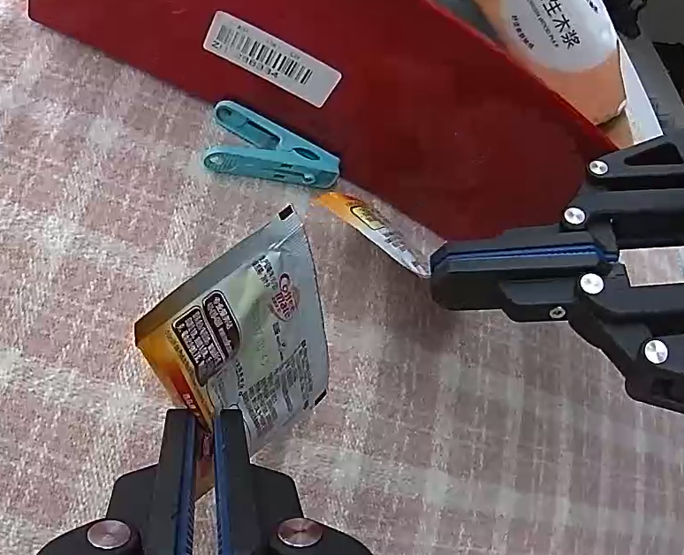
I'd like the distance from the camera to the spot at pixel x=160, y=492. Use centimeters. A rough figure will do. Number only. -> 9
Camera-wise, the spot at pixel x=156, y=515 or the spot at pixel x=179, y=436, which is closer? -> spot at pixel x=156, y=515
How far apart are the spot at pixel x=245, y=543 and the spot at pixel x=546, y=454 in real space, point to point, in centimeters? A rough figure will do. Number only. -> 24
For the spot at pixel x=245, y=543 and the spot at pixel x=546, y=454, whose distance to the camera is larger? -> spot at pixel x=546, y=454
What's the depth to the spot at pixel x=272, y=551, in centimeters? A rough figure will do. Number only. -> 8
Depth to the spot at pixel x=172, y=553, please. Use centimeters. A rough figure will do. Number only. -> 8
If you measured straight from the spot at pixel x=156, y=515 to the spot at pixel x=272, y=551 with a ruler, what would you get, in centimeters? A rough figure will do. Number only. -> 2
